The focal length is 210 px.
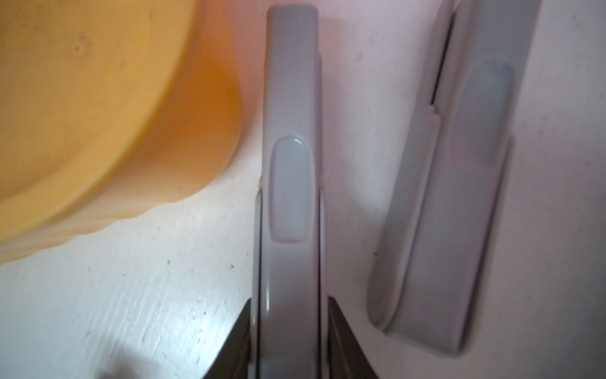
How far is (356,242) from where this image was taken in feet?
0.327

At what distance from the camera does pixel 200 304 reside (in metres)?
0.107

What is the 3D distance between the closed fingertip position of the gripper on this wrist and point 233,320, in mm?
33

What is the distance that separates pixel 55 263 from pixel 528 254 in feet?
0.786

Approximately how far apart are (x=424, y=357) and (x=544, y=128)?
0.356ft

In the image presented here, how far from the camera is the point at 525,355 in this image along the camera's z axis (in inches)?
3.37

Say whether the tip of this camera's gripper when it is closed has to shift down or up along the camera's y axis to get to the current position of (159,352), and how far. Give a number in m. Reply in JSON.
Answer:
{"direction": "down", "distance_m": 0.026}

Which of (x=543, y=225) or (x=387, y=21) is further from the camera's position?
(x=387, y=21)

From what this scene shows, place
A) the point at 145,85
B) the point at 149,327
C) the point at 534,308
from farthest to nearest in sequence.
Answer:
the point at 149,327 → the point at 534,308 → the point at 145,85

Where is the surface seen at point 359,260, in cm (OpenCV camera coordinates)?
(3.0, 3.1, 9.9)

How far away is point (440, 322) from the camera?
0.212 ft

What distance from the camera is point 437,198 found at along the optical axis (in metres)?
0.068

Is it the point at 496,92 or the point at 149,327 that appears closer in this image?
the point at 496,92

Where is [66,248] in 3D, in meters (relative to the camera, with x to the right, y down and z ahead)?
(-0.131, 0.032, 0.122)

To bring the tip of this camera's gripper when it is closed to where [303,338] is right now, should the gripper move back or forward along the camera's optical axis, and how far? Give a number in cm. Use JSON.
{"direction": "back", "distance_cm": 2.9}

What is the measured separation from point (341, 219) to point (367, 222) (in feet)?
0.040

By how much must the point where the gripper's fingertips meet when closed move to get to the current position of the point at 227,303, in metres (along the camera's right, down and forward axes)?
(-0.034, 0.002, 0.010)

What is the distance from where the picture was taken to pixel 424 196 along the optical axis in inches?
2.75

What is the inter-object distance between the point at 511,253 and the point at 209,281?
0.455ft

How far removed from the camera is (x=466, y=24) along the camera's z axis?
75 millimetres

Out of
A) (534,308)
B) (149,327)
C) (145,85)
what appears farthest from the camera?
(149,327)

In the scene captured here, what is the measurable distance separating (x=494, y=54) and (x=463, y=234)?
2.21 inches

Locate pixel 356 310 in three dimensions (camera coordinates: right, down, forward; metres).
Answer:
(0.028, 0.051, 0.096)

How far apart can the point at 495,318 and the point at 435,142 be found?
76 mm

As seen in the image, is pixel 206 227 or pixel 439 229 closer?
pixel 439 229

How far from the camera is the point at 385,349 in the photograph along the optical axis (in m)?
0.093

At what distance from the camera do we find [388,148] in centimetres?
10.3
